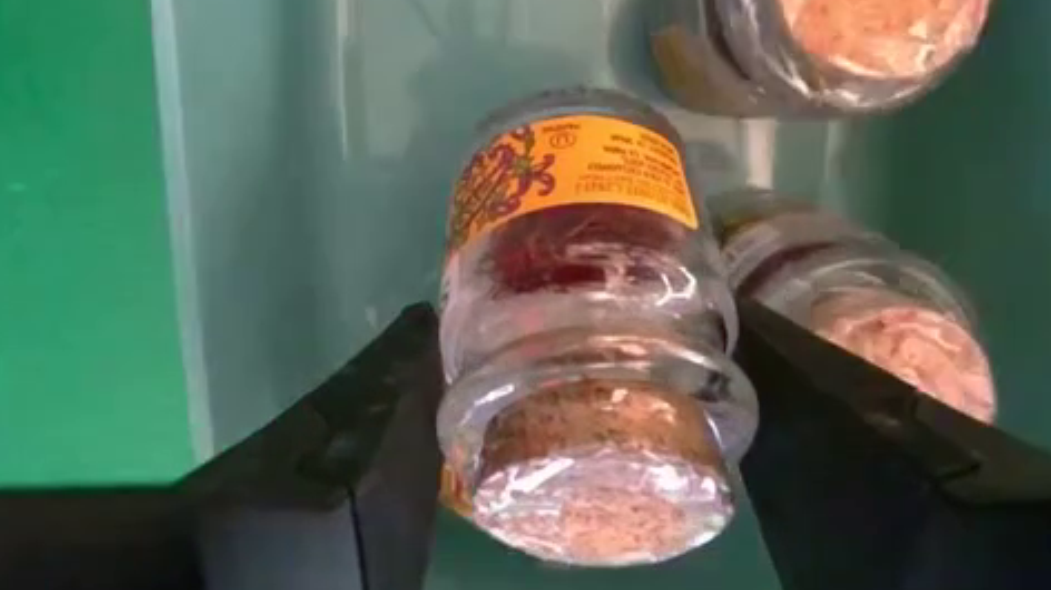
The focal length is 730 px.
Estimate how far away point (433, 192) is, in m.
0.153
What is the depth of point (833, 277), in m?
0.104
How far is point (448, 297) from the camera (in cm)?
9.7
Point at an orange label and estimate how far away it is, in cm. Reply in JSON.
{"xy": [602, 168], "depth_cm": 9.5}
